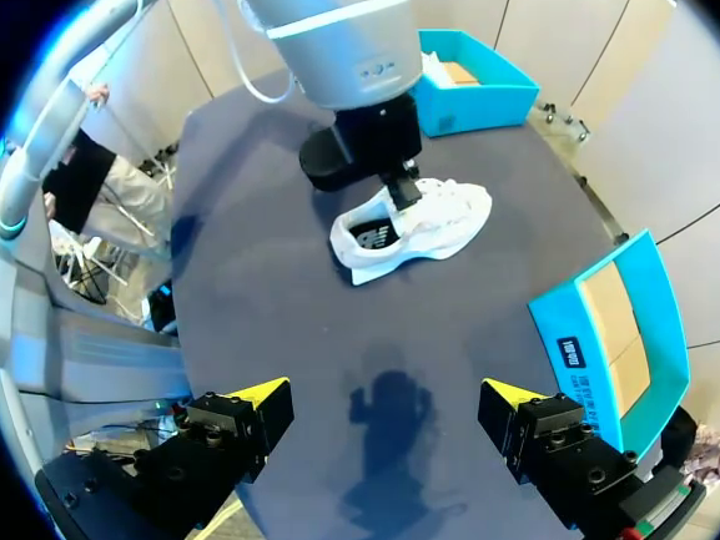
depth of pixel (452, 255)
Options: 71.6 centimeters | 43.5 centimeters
43.5 centimeters
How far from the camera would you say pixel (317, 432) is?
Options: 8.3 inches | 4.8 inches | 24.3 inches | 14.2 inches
14.2 inches
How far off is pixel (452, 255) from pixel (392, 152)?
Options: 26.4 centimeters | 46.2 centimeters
26.4 centimeters
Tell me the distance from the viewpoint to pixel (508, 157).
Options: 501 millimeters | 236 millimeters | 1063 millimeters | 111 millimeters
501 millimeters
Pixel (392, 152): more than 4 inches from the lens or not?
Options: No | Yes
Yes
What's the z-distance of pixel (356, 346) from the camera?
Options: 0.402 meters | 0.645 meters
0.402 meters
